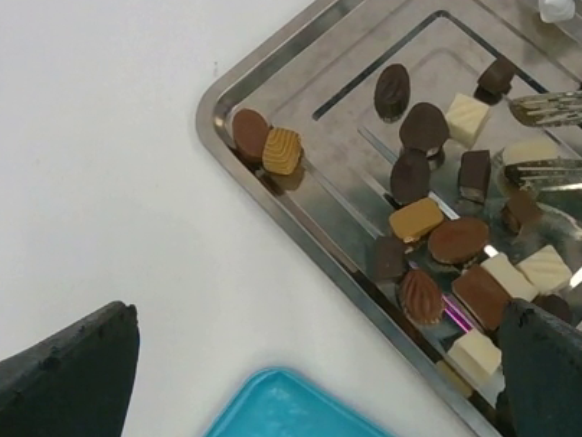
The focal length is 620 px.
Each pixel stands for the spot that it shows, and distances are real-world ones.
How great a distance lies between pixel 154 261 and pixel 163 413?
0.318ft

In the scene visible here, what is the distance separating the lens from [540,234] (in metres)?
0.381

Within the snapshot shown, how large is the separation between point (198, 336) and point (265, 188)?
0.343 ft

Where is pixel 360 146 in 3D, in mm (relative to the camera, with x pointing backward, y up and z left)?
(-420, 48, -48)

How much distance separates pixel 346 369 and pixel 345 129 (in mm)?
161

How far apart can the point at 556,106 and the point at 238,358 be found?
264 millimetres

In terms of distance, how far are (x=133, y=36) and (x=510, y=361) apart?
417 millimetres

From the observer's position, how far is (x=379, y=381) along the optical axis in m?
0.367

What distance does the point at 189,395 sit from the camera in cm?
38.1

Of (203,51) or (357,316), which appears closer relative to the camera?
(357,316)

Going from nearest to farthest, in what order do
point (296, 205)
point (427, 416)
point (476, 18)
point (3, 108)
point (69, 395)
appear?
point (69, 395) < point (427, 416) < point (296, 205) < point (476, 18) < point (3, 108)

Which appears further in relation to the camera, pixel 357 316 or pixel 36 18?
pixel 36 18

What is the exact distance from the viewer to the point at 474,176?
0.382 metres

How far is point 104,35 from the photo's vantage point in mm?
483

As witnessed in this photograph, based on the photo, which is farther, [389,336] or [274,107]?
[274,107]

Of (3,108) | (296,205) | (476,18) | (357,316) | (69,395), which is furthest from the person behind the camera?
(3,108)

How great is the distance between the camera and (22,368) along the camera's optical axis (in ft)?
0.333

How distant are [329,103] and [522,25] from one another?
0.147 m

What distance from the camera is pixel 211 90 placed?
44.4 centimetres

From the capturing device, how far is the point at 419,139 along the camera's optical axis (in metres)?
0.397

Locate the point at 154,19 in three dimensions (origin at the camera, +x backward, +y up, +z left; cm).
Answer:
(-48.1, 15.1, 10.3)

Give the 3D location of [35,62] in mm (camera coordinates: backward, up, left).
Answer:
(-485, 118, 193)

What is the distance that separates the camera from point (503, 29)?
43.3 cm
